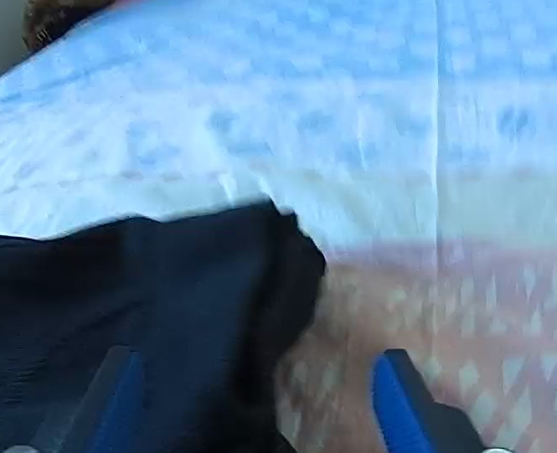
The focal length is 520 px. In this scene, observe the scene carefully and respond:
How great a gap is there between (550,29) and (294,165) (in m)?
0.363

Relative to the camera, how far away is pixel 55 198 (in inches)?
13.89

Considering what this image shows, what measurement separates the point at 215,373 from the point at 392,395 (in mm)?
67

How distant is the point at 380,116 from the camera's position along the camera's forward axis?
0.358m

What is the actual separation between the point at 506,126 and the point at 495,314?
17.1 cm

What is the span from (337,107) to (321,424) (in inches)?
10.29

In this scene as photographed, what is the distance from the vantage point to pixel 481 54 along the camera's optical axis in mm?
434

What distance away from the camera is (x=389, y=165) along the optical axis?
0.301 metres

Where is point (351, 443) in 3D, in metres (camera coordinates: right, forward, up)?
(0.025, 0.164, -0.074)

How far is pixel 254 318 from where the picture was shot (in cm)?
17.6

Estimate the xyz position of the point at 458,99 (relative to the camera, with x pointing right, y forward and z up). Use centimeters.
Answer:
(13.5, 36.2, 9.5)

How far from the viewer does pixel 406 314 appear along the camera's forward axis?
0.676 ft

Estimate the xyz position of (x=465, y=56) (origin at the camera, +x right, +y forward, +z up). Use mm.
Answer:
(173, 435, 155)

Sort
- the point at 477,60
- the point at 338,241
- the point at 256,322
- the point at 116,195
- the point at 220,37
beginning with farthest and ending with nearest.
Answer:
the point at 220,37
the point at 477,60
the point at 116,195
the point at 338,241
the point at 256,322

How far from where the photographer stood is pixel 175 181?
0.331 meters

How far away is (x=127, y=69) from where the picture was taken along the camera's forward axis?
592 mm

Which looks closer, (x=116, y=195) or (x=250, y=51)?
(x=116, y=195)

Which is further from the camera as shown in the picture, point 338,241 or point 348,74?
point 348,74

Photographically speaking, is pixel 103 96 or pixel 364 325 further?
pixel 103 96

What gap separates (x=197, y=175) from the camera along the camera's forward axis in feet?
1.083

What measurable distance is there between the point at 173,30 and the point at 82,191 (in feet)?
1.534

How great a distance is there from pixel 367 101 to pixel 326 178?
0.113 m

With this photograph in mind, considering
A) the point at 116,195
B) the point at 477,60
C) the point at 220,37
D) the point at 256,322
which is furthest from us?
the point at 220,37
